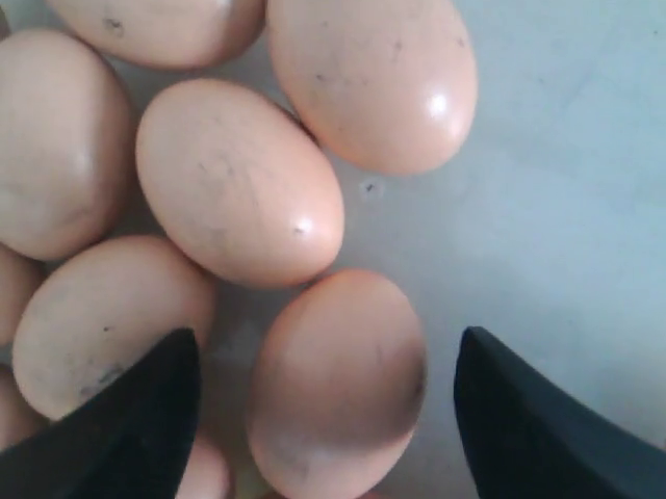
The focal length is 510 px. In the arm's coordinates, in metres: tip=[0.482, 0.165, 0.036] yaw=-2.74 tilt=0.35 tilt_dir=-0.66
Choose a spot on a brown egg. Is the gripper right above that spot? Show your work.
Brown egg: pixel (337, 385)
Going straight down, the gripper lands at: (328, 364)
Error right in the image ~ 0.004 m
Error up in the image ~ -0.001 m
Image right, in the arm's axes = (cos(yaw), sin(yaw)) = (cos(-2.74), sin(-2.74)) = (-0.920, -0.391)
Image up, in the arm's axes = (-sin(yaw), cos(yaw)) = (0.391, -0.920)
Move = error right * image right + error up * image up = 0.004 * (-0.920, -0.391) + (-0.001) * (0.391, -0.920) = (-0.004, -0.001) m
Target = tip + move = (0.482, 0.165) + (-0.004, -0.001) = (0.478, 0.164) m
Length of the move = sqrt((-0.004)**2 + (-0.001)**2) = 0.004 m
Lined up (within 0.02 m)? 0.004 < 0.02, so yes
